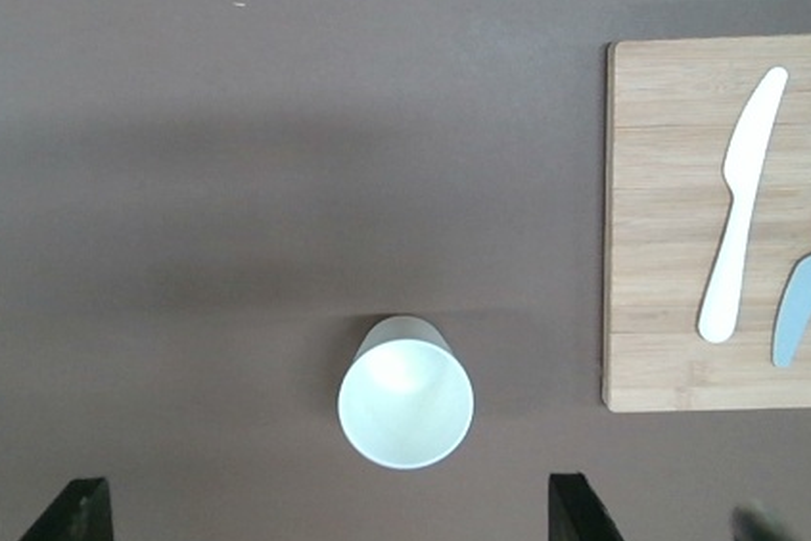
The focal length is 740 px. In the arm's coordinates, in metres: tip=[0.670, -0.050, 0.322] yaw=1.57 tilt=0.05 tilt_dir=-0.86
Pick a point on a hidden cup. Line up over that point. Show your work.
Hidden cup: pixel (405, 390)
Going straight down, the gripper lands at: (376, 233)
Gap right in the picture: about 0.018 m
Gap up in the picture: about -0.099 m
Picture right, in the arm's axes = (cos(yaw), sin(yaw)) = (cos(1.57), sin(1.57)) = (0.001, 1.000)
Picture up, in the arm's axes = (-sin(yaw), cos(yaw)) = (-1.000, 0.001)
Move = gap right * picture right + gap up * picture up = 0.018 * (0.001, 1.000) + (-0.099) * (-1.000, 0.001) = (0.099, 0.018) m
Goal = tip + move = (0.670, -0.050) + (0.099, 0.018) = (0.769, -0.032) m
Length of the move = sqrt(0.099^2 + 0.018^2) = 0.101 m
Already lined up (within 0.02 m)? 0.101 >= 0.02, so no
